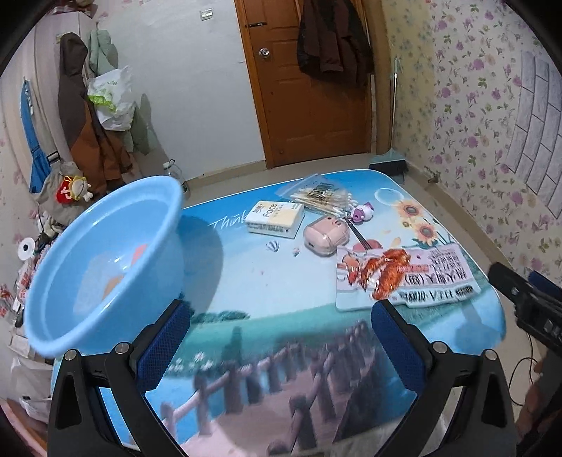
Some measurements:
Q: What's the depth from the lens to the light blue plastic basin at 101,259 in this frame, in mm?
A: approx. 247 mm
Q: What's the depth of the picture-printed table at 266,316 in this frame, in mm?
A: approx. 189 mm
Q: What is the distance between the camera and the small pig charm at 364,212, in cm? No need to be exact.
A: approx. 26 cm
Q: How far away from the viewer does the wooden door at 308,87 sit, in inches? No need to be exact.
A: approx. 49 in
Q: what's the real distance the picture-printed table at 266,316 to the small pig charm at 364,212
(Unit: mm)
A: approx. 170 mm
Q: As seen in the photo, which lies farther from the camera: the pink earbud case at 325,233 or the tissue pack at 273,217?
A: the tissue pack
